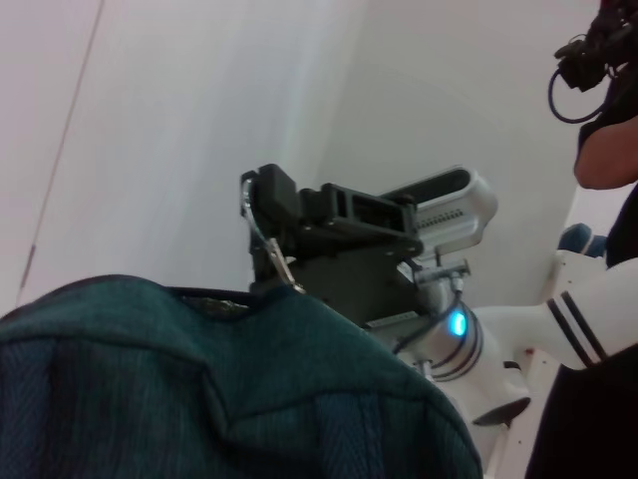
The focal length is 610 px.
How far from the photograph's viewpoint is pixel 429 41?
1398 millimetres

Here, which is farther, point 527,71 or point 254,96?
point 527,71

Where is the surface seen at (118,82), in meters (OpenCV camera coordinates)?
(-0.191, -0.158, 0.603)

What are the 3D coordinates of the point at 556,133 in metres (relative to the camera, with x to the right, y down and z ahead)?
(0.553, -0.248, 1.389)

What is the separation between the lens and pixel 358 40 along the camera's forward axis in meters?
1.399

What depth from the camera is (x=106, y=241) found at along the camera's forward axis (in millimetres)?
677

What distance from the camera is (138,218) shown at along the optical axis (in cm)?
72.4

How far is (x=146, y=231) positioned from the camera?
753 mm

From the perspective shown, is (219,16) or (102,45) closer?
(102,45)

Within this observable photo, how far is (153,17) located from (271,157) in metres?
0.485

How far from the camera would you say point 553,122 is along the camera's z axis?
1.388m

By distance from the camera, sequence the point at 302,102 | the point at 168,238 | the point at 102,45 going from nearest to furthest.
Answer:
the point at 102,45 → the point at 168,238 → the point at 302,102

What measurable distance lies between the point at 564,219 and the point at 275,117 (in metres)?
0.750

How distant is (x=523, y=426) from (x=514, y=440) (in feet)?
0.117

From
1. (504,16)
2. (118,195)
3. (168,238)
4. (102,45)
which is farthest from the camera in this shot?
(504,16)

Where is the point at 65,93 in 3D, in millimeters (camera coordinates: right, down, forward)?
(-216, -131, 536)

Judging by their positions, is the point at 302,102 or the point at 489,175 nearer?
the point at 302,102

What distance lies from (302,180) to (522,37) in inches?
23.36

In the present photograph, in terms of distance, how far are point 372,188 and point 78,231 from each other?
89.9cm

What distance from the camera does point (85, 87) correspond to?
558 mm

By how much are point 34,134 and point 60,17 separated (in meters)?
0.098

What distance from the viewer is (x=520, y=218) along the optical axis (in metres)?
1.407

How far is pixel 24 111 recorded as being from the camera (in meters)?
0.497
